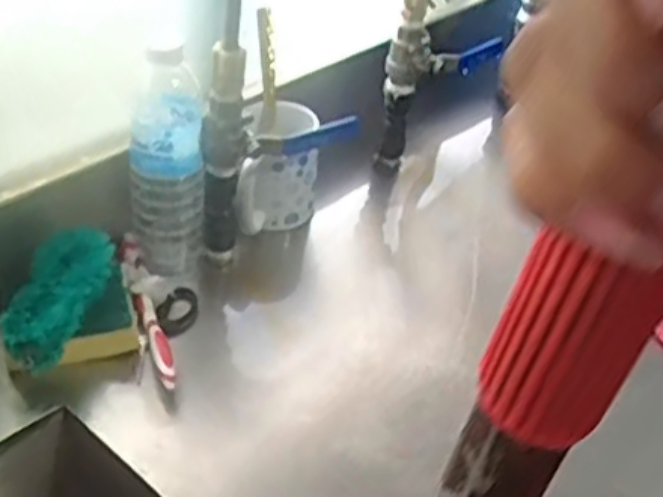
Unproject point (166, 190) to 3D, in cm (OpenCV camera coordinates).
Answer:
(-13.3, -4.7, 72.2)

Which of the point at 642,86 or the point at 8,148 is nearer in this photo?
the point at 642,86

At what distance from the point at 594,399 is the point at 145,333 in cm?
55.1

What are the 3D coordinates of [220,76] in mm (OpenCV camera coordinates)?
(-84, -132, 682)

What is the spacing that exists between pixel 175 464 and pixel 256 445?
0.06 m

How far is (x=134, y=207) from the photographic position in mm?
740

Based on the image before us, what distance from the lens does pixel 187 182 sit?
73.2 centimetres

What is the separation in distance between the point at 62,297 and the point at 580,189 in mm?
552

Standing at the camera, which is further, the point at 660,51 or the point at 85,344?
the point at 85,344

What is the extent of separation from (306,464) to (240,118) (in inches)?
10.71

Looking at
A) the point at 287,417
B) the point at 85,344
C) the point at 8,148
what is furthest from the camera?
the point at 8,148

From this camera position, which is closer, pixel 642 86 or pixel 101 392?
pixel 642 86

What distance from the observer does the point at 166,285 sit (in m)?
0.73

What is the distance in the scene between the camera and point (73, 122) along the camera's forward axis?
2.537 ft

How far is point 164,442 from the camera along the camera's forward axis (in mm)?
647

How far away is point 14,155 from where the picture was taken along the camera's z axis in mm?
776

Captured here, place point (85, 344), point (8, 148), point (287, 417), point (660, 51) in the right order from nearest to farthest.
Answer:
1. point (660, 51)
2. point (287, 417)
3. point (85, 344)
4. point (8, 148)

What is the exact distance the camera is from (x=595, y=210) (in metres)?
0.16

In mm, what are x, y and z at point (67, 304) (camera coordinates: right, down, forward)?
(-191, 41, 645)

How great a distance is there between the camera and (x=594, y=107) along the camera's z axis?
15.3cm

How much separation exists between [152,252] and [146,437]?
17.8 centimetres

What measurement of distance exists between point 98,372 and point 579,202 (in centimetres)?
58.2

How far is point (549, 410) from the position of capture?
198 mm
